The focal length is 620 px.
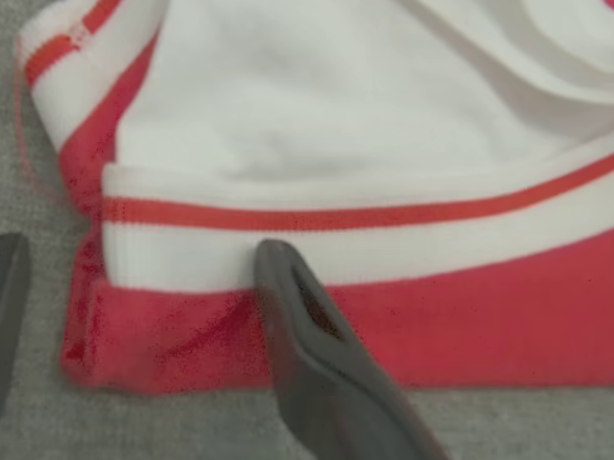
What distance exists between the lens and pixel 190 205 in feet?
0.32

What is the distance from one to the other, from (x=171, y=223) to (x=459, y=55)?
7.1cm

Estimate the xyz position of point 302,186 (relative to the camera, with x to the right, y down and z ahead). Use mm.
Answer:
(-1, -8, 110)

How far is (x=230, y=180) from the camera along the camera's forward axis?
0.10 meters

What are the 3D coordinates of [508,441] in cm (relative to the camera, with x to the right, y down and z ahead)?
(3.6, 3.9, 12.6)

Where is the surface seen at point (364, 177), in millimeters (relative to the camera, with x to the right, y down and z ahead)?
(10, -9, 117)

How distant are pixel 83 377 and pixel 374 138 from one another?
0.220ft

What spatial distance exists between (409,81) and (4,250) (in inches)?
3.22

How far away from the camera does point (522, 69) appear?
136 millimetres

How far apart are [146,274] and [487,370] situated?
68mm

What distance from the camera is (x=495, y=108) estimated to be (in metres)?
0.14

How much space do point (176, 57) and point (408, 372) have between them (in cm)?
6.8

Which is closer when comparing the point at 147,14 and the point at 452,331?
the point at 147,14

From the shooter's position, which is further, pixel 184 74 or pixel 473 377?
pixel 473 377

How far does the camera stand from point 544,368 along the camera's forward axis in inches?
5.19

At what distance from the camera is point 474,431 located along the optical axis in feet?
0.40

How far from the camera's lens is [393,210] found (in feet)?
0.39

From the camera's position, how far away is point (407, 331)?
11.7 cm

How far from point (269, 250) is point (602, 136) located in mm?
87

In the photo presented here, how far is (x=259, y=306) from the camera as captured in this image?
99 mm

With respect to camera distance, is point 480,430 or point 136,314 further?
point 480,430
